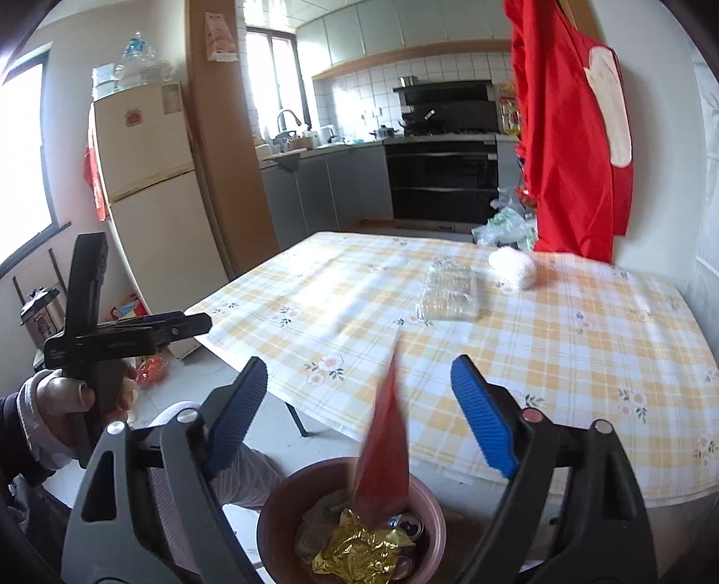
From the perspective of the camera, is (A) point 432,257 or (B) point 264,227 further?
(B) point 264,227

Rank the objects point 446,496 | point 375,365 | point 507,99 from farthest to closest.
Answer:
point 507,99 → point 446,496 → point 375,365

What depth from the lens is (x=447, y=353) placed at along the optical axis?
389mm

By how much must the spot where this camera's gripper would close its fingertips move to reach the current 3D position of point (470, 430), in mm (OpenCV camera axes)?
(127, 129, 144)

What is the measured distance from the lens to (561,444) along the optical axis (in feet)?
0.197

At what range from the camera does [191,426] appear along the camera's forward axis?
68 millimetres

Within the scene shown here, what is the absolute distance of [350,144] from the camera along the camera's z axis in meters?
2.134

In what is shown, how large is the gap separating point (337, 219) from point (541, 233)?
70.28 inches

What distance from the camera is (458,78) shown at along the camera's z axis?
1.858 metres

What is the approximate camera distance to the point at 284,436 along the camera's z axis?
0.806m

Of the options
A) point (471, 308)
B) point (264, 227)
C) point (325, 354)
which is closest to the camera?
point (325, 354)

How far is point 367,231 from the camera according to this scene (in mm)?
2341

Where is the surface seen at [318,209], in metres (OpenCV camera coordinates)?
(-0.313, -0.584, 1.997)

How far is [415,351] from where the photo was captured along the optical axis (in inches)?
16.02

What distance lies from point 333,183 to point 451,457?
2.119m

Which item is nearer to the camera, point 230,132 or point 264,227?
point 230,132

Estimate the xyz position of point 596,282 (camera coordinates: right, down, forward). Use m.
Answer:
(0.536, -0.012, 0.458)

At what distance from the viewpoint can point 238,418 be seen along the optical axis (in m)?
0.087

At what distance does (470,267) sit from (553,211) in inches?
10.62

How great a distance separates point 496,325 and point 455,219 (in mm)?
1864

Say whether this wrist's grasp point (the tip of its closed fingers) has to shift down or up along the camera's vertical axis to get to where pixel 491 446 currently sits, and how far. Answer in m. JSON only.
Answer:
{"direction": "down", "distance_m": 0.018}

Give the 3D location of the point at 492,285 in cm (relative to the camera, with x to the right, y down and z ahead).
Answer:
(27.3, -0.6, 52.7)

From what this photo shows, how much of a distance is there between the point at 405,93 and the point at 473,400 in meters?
2.739

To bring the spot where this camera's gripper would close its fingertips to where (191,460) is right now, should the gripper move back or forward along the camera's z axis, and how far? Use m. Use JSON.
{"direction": "back", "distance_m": 0.074}

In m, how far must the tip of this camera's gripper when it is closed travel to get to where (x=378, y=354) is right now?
0.294

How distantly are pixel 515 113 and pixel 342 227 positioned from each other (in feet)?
5.565

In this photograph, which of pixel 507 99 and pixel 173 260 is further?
pixel 507 99
